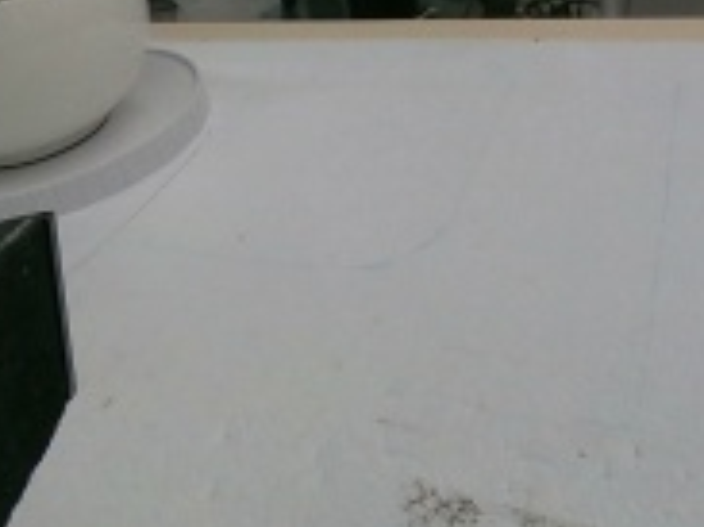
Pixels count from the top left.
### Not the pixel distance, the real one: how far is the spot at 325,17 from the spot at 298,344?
~150 centimetres

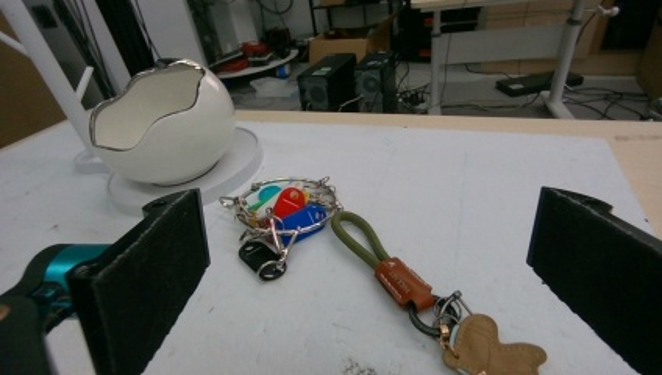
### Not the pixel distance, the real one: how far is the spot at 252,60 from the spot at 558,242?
~296 centimetres

